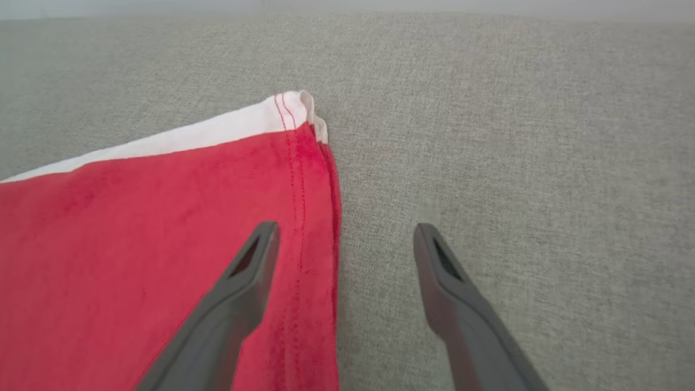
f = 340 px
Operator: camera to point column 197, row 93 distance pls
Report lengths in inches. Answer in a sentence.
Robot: The distance from the camera to point column 197, row 93 comes out to 8.8 in.
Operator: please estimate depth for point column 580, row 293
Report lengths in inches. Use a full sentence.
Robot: Point column 580, row 293 appears at a camera distance of 5.5 in.
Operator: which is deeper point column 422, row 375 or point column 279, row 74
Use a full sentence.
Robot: Measured from the camera, the farther of point column 422, row 375 and point column 279, row 74 is point column 279, row 74.
